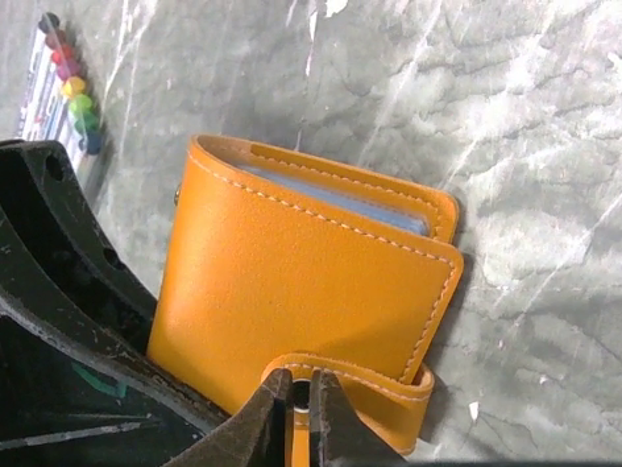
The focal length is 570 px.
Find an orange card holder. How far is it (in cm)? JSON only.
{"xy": [314, 267], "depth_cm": 14.4}
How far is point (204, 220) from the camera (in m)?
0.147
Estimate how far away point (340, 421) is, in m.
0.105
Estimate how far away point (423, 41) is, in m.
0.141
